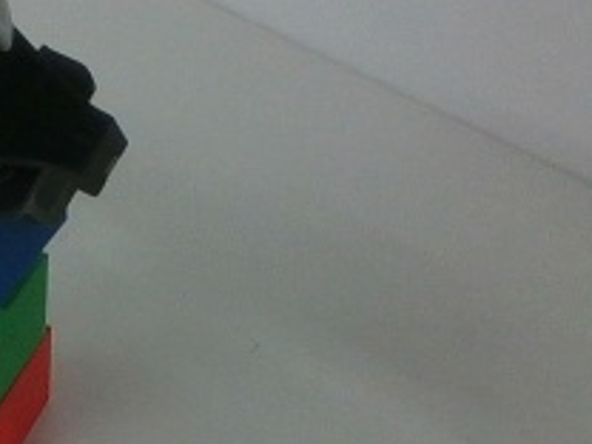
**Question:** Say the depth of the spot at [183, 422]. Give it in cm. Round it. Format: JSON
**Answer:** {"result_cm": 58}

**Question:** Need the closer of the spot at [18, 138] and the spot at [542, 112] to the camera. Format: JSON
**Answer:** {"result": "spot at [18, 138]"}

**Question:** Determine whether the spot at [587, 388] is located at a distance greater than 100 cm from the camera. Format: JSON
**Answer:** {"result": false}

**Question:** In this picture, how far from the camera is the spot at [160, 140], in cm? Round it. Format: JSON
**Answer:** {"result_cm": 72}

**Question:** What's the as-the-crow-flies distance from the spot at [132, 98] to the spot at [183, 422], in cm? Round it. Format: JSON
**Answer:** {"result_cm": 23}

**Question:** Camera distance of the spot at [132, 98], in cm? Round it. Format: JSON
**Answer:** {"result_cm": 74}

